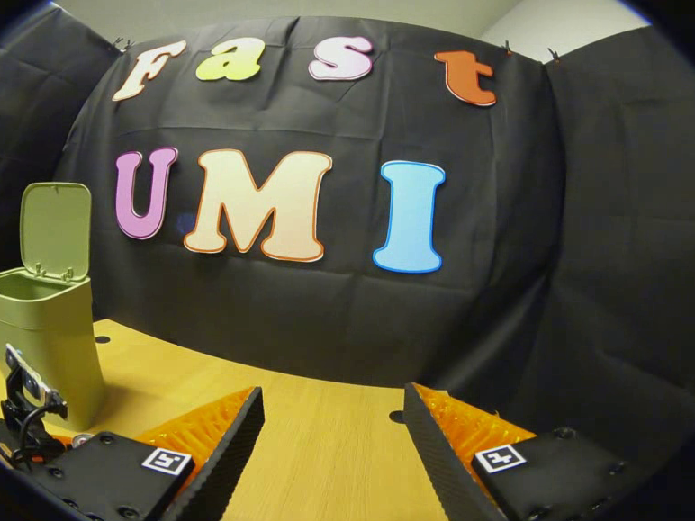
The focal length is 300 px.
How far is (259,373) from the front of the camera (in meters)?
0.656

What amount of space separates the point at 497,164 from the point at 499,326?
0.507m

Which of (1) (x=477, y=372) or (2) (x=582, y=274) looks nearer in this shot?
(2) (x=582, y=274)

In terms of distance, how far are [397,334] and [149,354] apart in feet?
2.150

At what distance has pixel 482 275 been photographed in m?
0.668

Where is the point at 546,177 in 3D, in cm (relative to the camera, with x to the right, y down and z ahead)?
(59.4, -27.7, 67.2)

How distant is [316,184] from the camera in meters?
0.678

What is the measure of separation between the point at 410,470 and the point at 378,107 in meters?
0.949

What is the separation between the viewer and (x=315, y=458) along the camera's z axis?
0.393m

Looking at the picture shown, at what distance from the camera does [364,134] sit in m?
0.678

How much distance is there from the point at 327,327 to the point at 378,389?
9.30 inches

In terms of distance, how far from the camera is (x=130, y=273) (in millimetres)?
681

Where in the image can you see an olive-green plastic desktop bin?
(43,343)

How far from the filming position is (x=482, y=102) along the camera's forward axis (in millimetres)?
676

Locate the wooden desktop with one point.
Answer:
[318,487]

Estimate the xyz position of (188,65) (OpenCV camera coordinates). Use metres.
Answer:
(-0.538, -0.769, 0.650)

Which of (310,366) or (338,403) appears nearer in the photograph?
(338,403)

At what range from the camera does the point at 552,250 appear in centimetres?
67.9

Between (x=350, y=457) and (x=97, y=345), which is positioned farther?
(x=97, y=345)
